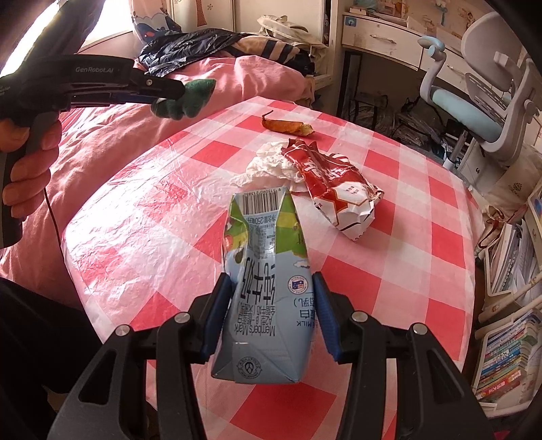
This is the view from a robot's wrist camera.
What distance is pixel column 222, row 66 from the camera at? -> 45.9 cm
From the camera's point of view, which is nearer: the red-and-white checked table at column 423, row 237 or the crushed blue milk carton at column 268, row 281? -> the crushed blue milk carton
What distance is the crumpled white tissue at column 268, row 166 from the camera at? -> 22.8 cm
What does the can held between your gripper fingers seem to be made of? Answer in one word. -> Metal
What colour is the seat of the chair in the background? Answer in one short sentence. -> The chair's seat is blue.
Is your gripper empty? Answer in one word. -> No
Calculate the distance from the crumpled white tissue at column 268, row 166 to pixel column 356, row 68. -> 146.4 cm
